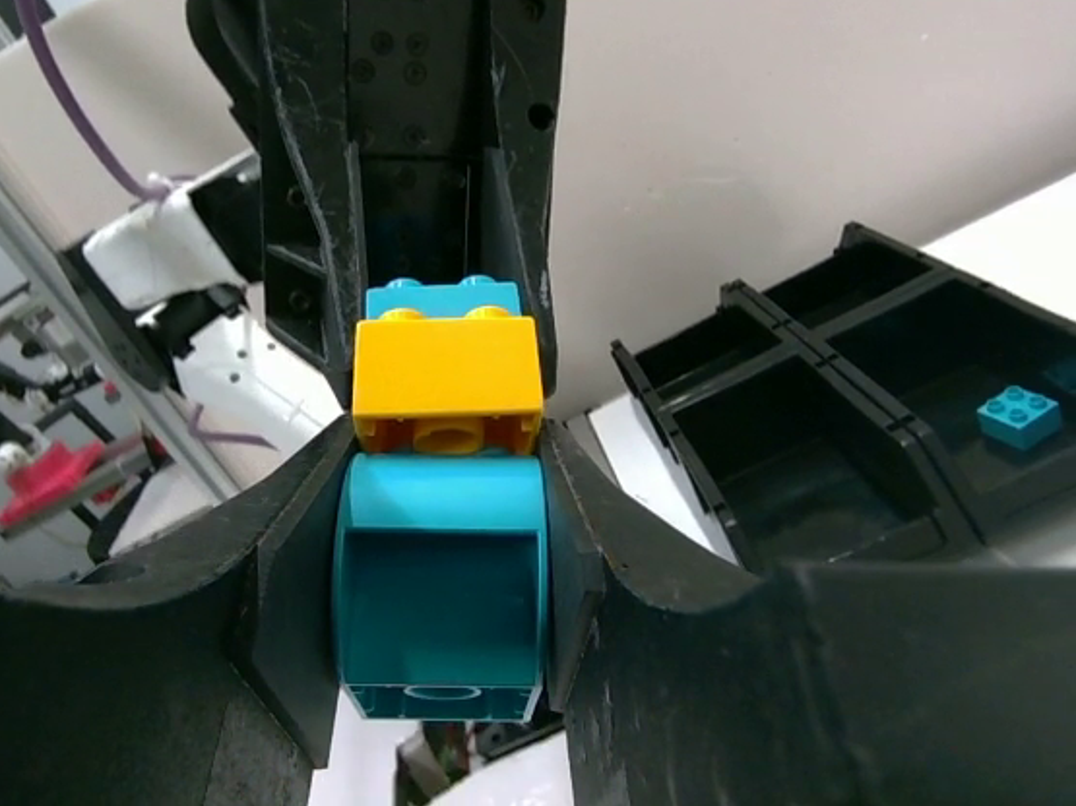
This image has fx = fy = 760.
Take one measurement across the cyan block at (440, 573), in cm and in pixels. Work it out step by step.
Real span: about 4.3 cm
Edge pixels: (440, 458), (440, 719)
Span in pixels = 719 - 458 = 261 px
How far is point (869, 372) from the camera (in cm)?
55.8
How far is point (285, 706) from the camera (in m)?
0.085
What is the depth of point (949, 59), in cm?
72.4
